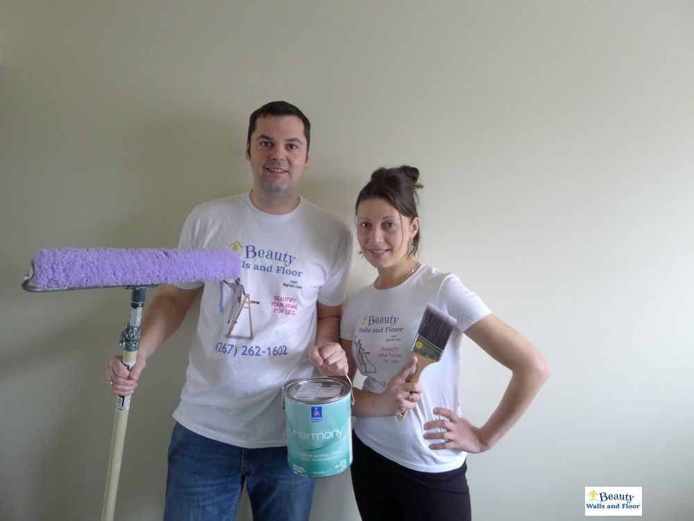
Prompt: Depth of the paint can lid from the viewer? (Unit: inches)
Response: It's roughly 39.0 in from the lens.

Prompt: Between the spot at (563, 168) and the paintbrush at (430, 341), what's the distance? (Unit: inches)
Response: Roughly 30.0 in in a straight line.

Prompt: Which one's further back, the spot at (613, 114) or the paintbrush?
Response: It would be the spot at (613, 114).

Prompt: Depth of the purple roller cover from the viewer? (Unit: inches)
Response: The camera is 33.5 in from the purple roller cover.

